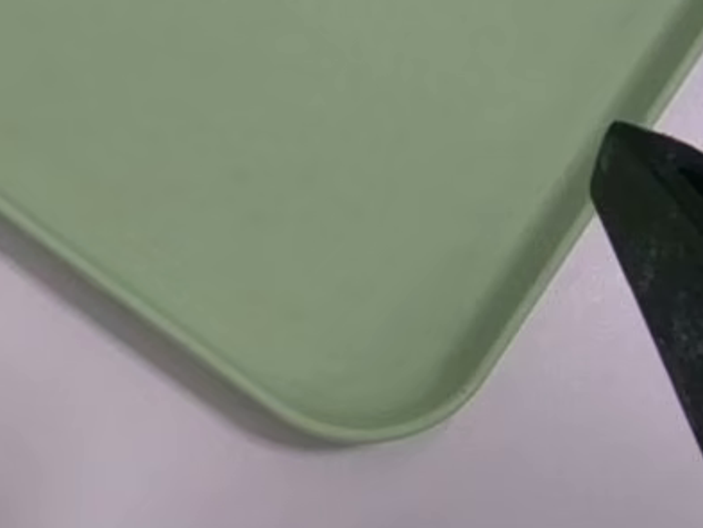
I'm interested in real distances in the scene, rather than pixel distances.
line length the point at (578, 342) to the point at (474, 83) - 0.067 m.
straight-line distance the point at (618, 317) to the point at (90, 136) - 0.133 m.
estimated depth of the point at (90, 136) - 0.275 m.
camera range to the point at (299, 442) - 0.279 m.
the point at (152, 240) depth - 0.275 m.
